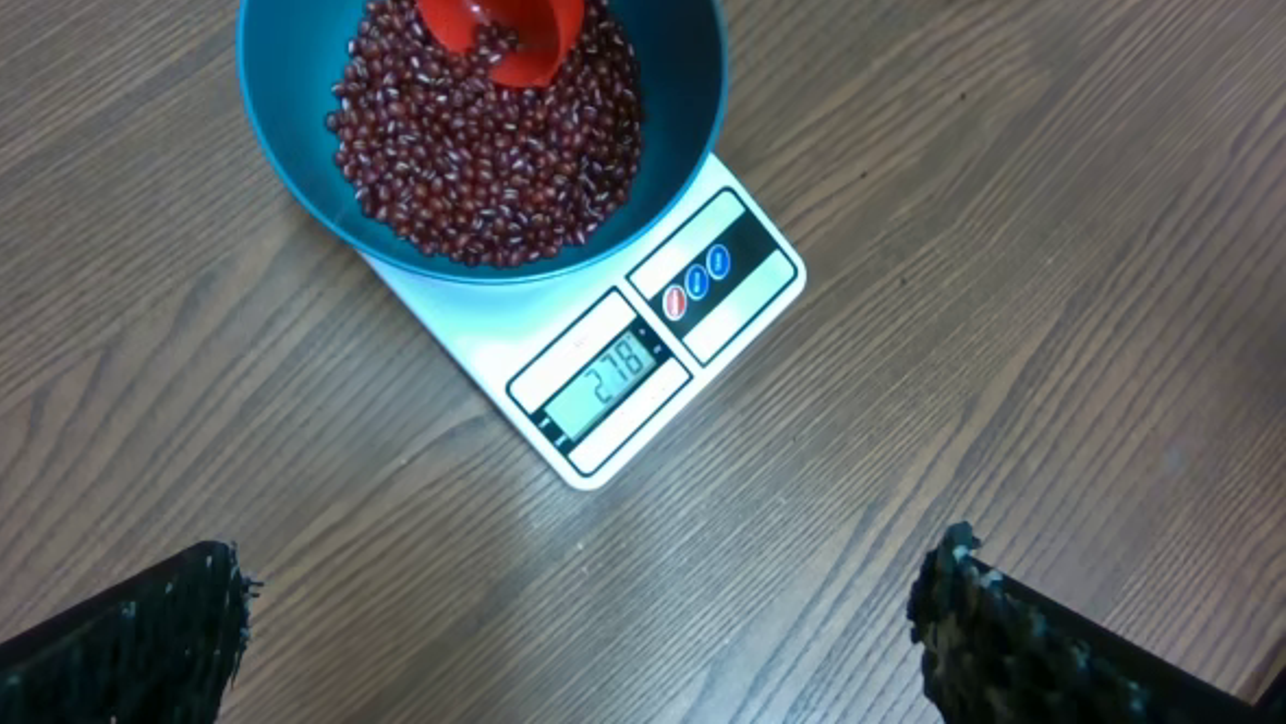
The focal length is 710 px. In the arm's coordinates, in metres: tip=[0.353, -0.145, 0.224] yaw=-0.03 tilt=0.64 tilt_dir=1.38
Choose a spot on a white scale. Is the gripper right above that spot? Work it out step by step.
White scale: pixel (596, 345)
Spot straight below the gripper: (528, 494)
Error right in the image ≈ 0.027 m
Error up in the image ≈ 0.066 m
Image right, in the arm's axes = (cos(yaw), sin(yaw)) = (cos(-0.03), sin(-0.03)) = (1.000, -0.030)
Image up, in the arm's axes = (-sin(yaw), cos(yaw)) = (0.030, 1.000)
Move = error right × image right + error up × image up = 0.027 × (1.000, -0.030) + 0.066 × (0.030, 1.000) = (0.029, 0.065) m
New position = tip + move = (0.353, -0.145) + (0.029, 0.065) = (0.382, -0.080) m
Length of the move = √(0.029² + 0.065²) = 0.071 m
Lined up (within 0.02 m)? 0.071 ≥ 0.02, so no
